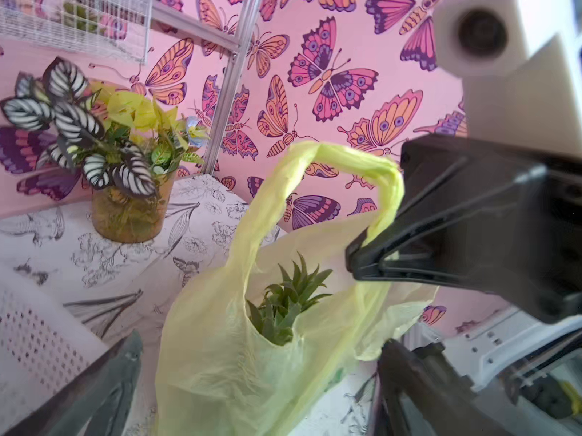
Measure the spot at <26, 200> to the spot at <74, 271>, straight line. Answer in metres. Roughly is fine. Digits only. 0.21
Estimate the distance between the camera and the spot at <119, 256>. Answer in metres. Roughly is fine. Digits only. 0.45
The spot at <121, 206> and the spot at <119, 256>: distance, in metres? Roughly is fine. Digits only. 0.10
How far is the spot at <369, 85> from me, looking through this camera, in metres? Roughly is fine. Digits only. 0.63
